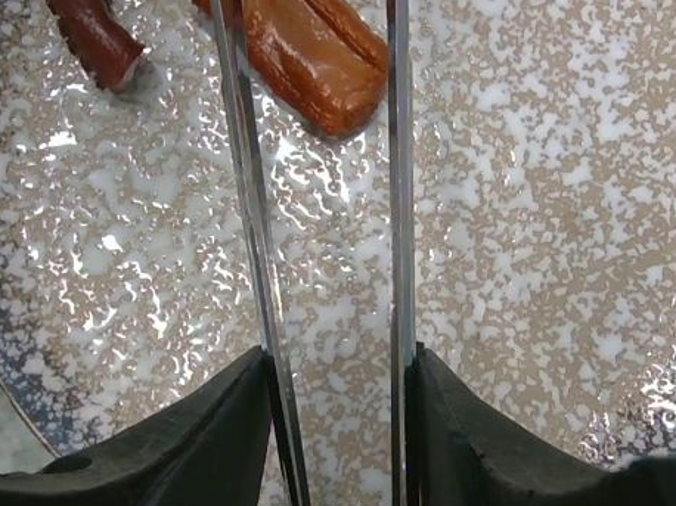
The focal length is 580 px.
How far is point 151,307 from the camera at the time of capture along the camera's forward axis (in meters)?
0.186

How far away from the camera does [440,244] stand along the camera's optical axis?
0.190m

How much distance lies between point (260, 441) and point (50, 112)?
0.127 m

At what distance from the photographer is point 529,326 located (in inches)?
7.46

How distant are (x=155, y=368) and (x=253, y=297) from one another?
0.125 feet

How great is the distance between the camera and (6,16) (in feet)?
0.598

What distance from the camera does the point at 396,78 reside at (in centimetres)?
19.1

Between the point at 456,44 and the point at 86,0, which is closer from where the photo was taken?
the point at 86,0

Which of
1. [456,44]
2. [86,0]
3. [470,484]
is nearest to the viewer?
[470,484]

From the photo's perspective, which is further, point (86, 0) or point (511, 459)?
point (86, 0)

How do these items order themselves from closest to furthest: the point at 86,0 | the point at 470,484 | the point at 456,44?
the point at 470,484
the point at 86,0
the point at 456,44

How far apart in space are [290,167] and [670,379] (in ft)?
0.473

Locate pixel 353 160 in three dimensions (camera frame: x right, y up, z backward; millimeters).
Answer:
(5, 30, -191)

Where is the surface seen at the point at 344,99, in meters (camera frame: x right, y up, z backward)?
(0.002, 0.047, -0.180)

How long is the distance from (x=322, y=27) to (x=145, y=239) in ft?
0.282

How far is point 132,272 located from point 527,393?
0.441ft

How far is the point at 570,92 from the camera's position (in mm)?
194

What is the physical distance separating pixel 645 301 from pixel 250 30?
0.155 metres

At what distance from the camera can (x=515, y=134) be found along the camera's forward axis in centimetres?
19.3

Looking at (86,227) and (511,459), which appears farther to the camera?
(86,227)

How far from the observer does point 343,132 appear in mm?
187

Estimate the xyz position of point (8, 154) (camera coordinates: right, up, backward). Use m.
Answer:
(-0.101, 0.030, -0.183)

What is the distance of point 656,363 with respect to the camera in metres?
0.188
